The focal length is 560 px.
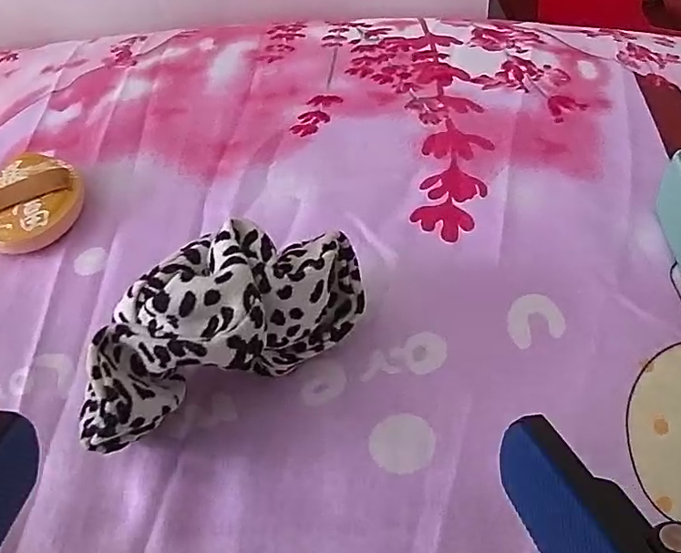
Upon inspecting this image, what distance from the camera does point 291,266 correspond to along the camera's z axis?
0.143 m

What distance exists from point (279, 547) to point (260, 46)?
257 mm

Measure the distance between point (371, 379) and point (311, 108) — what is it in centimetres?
13.9

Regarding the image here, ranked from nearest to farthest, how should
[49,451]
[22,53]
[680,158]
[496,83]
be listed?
[49,451] → [680,158] → [496,83] → [22,53]

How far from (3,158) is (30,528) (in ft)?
0.635

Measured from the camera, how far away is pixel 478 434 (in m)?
0.155

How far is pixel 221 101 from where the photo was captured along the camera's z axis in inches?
10.22

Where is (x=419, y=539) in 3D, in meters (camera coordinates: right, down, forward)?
(0.023, 0.069, 0.136)

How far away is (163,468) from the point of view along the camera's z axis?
15.1 cm

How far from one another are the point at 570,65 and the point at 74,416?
0.925 ft

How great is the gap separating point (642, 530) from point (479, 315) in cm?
11.1

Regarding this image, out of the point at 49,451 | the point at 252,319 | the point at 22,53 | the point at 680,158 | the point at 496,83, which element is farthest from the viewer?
the point at 22,53

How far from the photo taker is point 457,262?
0.194 metres

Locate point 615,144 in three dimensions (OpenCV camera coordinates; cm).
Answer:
(12.7, -5.8, 22.9)

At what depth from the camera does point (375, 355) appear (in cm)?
17.3

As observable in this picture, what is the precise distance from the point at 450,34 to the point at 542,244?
15.6cm

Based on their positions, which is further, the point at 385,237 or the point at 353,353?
the point at 385,237

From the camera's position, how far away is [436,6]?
0.324 m

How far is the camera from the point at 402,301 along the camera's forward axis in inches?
7.28

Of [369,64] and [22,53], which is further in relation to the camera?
[22,53]

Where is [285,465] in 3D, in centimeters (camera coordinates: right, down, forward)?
(-1.4, 5.3, 15.2)

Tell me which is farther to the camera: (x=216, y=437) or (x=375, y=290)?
(x=375, y=290)

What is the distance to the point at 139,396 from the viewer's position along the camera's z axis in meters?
0.123
